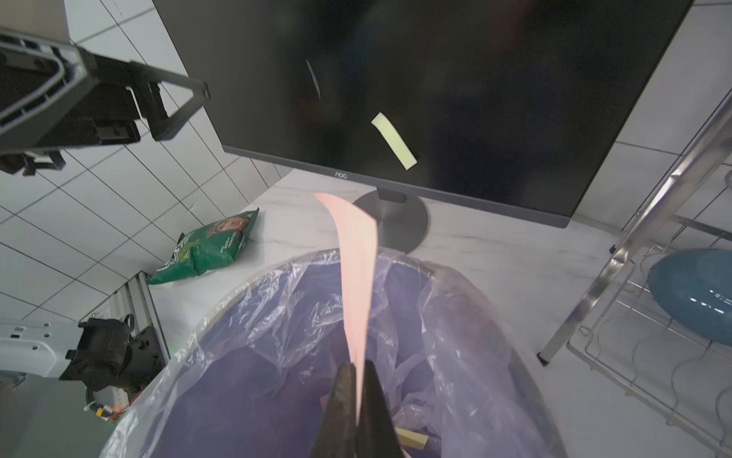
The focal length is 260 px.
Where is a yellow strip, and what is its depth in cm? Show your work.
Position in the image: (382, 123)
Endpoints: (376, 116), (412, 165)
Apparent size = √((412 - 376)² + (165 - 116)²) = 61 px
Physical size ≈ 7.5 cm
Depth = focal length · physical size / apparent size = 260 · 7.5 / 61 = 32.0 cm
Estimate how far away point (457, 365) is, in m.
0.160
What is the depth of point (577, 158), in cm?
22.4
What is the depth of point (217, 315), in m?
0.210
